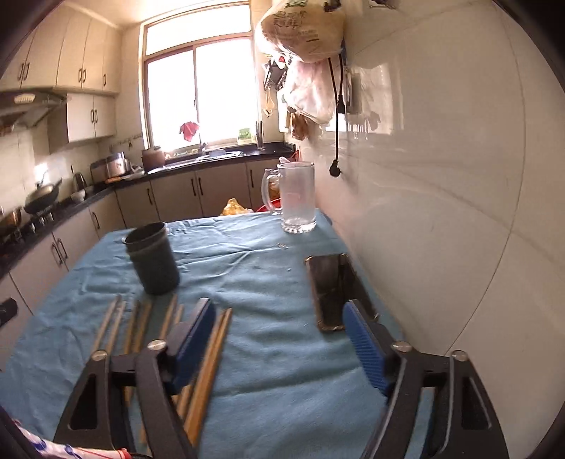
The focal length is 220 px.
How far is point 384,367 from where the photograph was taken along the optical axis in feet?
0.212

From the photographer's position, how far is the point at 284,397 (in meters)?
0.175

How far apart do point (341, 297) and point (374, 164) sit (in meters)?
0.339

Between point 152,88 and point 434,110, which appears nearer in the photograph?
point 434,110

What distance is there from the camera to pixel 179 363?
0.207 feet

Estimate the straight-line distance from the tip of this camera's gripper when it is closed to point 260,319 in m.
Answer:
0.161

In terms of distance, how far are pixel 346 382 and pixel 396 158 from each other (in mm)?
396

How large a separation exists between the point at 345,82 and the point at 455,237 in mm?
496

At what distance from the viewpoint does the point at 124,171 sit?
1381mm

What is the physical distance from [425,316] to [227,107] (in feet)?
6.986

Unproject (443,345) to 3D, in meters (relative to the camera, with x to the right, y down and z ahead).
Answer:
(0.284, 0.175, 0.262)

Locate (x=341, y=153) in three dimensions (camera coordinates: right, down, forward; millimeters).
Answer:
(202, -291, 634)

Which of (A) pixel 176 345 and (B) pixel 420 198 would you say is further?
(B) pixel 420 198

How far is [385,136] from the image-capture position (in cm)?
38.1

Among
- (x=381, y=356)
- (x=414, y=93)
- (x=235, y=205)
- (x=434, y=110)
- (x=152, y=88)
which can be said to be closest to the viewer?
(x=381, y=356)

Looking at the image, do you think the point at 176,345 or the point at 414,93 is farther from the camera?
the point at 414,93

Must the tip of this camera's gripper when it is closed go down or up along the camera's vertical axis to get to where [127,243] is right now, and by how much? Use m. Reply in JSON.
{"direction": "up", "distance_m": 0.037}

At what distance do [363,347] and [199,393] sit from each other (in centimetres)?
18.5

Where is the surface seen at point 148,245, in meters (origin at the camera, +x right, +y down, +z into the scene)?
(-0.194, 0.003, 0.281)

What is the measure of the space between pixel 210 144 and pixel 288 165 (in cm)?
173.0

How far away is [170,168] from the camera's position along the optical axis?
4.479ft

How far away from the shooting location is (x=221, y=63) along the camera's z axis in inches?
58.16

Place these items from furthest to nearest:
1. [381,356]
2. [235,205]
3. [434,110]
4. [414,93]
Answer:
[235,205]
[414,93]
[434,110]
[381,356]

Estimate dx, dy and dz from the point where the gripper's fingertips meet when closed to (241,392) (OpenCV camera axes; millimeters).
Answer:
(-40, 115, 53)

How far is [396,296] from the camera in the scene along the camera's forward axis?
0.434 metres

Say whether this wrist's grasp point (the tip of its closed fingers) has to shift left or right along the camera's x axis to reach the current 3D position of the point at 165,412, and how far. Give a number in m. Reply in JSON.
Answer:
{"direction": "left", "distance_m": 0.033}

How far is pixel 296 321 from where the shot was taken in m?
0.268
